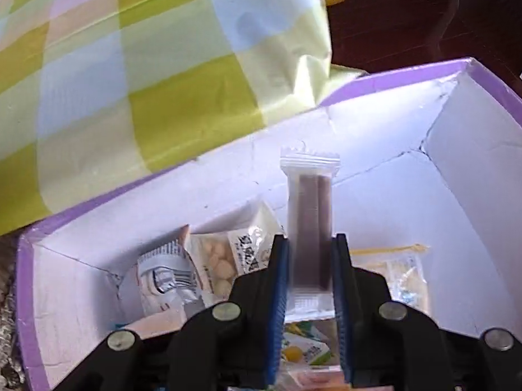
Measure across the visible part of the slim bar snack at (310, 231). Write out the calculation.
Physical size ≈ 6.5 cm
Edge pixels: (310, 153), (310, 318)
Size in the image = 318 - 153 = 165 px
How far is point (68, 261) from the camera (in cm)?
17.3
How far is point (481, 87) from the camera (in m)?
0.201
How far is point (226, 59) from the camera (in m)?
0.157
